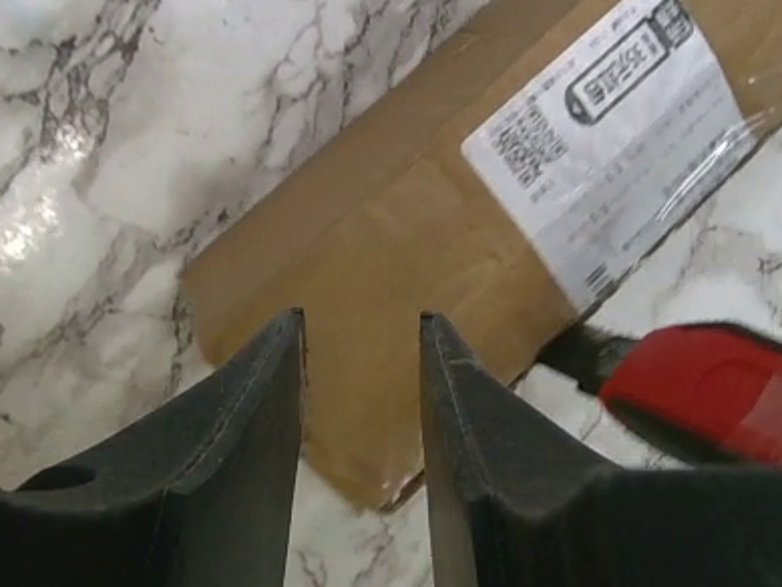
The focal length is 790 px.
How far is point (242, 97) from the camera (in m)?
0.260
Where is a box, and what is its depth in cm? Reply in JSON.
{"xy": [493, 198], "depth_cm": 20.8}
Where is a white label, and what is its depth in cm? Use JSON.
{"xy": [614, 143], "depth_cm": 21.9}
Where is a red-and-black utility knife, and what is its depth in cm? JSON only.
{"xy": [706, 390], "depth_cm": 16.5}
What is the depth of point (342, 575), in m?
0.297
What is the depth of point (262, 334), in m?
0.125
